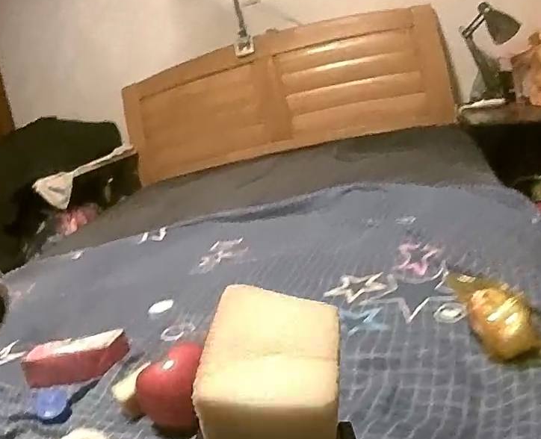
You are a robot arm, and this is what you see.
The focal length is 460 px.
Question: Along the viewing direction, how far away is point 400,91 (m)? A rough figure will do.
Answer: roughly 1.8 m

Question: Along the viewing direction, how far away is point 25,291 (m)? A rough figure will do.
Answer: roughly 1.0 m

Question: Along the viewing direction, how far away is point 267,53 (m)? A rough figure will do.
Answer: roughly 2.0 m

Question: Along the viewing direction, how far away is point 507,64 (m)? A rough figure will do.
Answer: roughly 1.6 m

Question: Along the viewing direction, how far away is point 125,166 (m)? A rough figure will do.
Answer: roughly 2.2 m

